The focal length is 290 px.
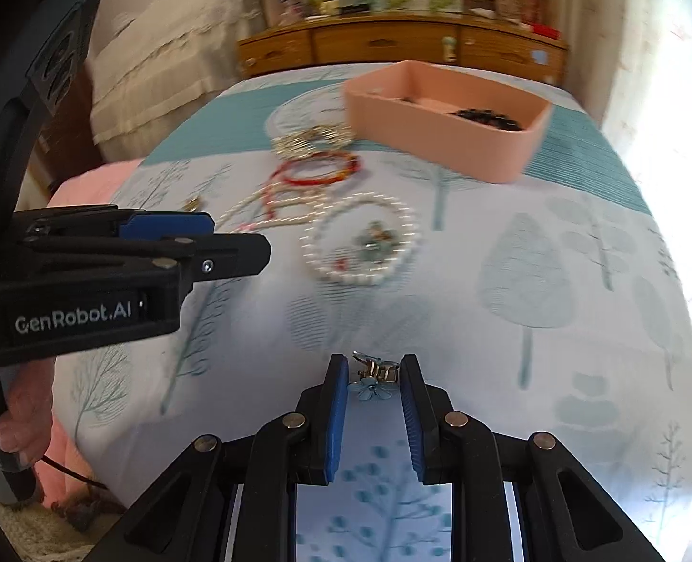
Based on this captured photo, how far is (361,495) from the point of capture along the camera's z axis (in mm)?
102

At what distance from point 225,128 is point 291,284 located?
309 mm

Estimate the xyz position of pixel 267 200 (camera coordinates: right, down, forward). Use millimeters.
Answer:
(-62, -64, 220)

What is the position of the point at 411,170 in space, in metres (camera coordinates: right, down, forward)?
(0.050, -0.088, 0.215)

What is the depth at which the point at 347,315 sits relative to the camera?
0.15m

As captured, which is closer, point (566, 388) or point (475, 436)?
point (475, 436)

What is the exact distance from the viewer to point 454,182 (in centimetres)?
20.1

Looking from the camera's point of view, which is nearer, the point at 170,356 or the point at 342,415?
the point at 342,415

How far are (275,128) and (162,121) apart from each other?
136.9 cm

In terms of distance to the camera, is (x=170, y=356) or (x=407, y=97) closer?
(x=170, y=356)

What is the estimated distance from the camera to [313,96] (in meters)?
0.35

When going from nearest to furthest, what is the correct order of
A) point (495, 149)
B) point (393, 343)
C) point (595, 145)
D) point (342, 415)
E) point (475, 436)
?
point (475, 436), point (342, 415), point (393, 343), point (495, 149), point (595, 145)

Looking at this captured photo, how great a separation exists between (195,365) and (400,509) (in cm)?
13.4

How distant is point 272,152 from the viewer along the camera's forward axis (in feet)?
0.88

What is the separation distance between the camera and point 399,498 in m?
0.10

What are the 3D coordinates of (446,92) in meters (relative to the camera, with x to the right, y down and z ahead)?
(0.106, -0.212, 0.262)

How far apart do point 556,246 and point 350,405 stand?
0.16 m

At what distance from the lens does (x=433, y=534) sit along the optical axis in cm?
8.5

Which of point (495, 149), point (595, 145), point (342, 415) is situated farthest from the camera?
point (595, 145)

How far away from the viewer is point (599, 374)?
0.10m

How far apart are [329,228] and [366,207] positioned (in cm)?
3.0

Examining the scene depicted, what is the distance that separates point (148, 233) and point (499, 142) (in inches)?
8.36

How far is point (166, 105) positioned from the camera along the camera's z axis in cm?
104.1
